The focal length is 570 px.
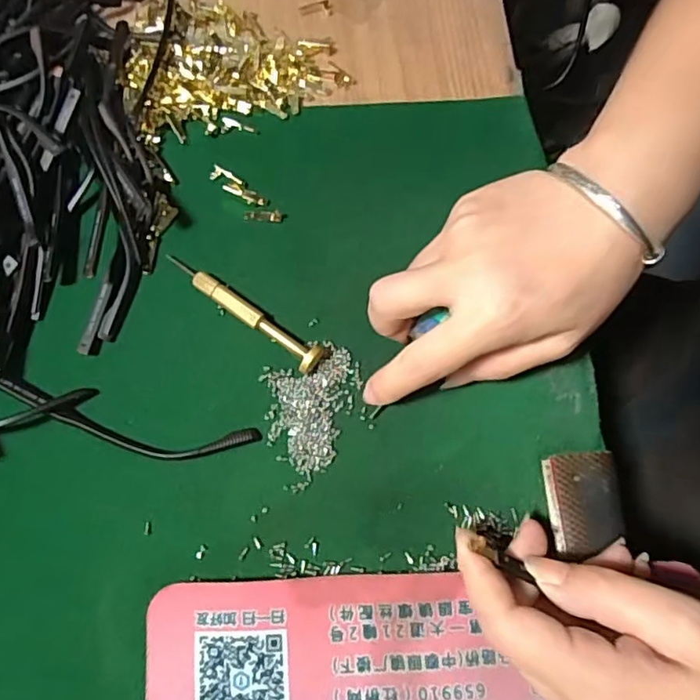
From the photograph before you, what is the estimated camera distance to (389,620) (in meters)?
0.244

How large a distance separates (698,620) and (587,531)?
6.5 cm

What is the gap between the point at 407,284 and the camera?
23.9cm

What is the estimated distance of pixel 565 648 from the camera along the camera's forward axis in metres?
0.196

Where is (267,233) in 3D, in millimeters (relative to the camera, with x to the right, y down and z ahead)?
(-43, -61, 292)

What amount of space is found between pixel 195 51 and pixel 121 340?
0.172 metres

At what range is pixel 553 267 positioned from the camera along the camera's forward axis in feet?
0.737

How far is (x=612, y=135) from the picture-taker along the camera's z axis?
23.9 centimetres

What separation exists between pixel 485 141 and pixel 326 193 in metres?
0.093

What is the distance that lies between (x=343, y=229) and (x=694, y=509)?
0.805 ft

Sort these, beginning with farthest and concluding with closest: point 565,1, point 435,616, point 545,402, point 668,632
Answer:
point 565,1 > point 545,402 > point 435,616 > point 668,632

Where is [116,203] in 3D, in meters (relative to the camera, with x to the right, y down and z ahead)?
(-0.116, -0.073, 0.272)

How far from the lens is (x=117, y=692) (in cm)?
22.8

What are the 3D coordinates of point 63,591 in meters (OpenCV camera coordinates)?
(-0.127, 0.107, 0.238)

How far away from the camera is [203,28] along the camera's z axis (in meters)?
0.326

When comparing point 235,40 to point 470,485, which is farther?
point 235,40

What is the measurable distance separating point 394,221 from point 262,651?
21.2 cm

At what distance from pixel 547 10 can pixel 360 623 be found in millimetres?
1369

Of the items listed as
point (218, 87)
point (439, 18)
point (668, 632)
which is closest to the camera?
point (668, 632)

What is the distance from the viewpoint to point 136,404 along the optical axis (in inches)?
10.35

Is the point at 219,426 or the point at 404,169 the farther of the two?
the point at 404,169

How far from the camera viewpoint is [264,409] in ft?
0.879

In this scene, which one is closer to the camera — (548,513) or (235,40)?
(548,513)
